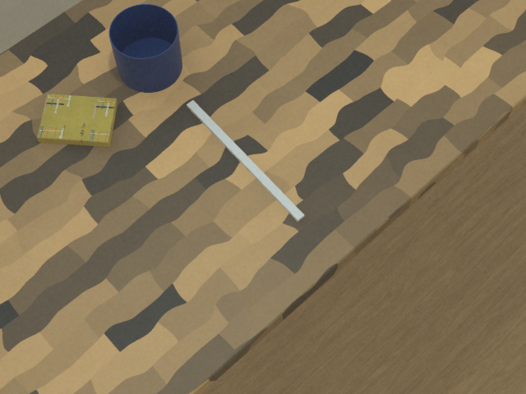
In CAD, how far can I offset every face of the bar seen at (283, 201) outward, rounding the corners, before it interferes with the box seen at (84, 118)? ~92 mm
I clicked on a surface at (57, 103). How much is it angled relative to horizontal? ~0 deg
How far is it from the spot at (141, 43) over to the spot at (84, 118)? ~143 mm
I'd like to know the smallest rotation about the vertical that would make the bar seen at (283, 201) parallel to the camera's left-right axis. ~50 deg
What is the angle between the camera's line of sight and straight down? ~27 deg
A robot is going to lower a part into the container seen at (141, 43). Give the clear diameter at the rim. ~86 mm
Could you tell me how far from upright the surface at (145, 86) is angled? ~1 deg
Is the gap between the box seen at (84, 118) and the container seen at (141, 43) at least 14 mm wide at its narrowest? yes
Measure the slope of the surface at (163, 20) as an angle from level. ~90 deg
